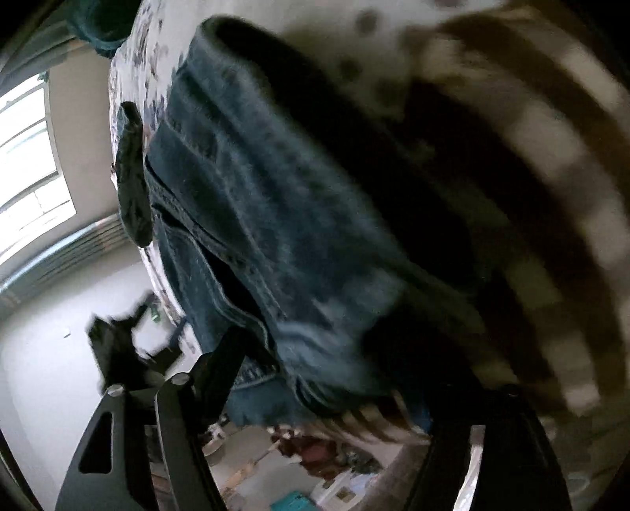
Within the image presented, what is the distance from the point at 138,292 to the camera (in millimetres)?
1933

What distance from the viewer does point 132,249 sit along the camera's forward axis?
207.9 centimetres

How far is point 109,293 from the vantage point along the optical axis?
1.762m

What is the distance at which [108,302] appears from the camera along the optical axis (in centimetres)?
171.8

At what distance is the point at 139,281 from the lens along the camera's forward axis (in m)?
1.983

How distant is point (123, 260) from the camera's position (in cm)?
198.0

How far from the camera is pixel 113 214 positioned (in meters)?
1.690
